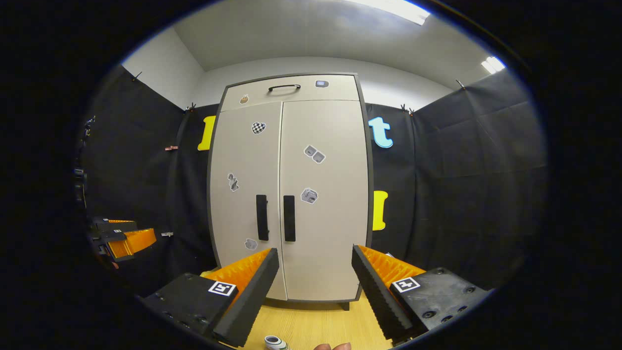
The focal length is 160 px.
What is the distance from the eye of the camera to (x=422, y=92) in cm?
169.3

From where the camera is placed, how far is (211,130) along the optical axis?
38.75 inches

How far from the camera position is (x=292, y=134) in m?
0.45

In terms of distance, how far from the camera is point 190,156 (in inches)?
36.16

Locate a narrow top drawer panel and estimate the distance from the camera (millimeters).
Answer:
(289, 91), 496 millimeters

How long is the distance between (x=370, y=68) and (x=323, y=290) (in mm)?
2677

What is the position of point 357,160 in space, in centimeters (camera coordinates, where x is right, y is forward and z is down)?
(13.4, 44.2, -4.6)

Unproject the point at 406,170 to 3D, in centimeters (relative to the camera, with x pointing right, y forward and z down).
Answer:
(78.3, 114.4, -4.7)

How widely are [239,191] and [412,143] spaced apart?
1.38m

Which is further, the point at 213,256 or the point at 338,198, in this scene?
the point at 213,256

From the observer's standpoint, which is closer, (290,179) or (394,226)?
(290,179)

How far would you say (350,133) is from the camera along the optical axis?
0.45m

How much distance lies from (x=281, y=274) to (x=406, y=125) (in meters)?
1.54

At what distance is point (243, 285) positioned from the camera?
0.238 feet

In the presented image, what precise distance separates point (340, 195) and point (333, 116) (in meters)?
0.27

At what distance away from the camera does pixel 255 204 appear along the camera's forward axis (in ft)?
1.40

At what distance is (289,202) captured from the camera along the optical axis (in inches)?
16.07

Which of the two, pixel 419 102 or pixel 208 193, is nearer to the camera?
pixel 208 193
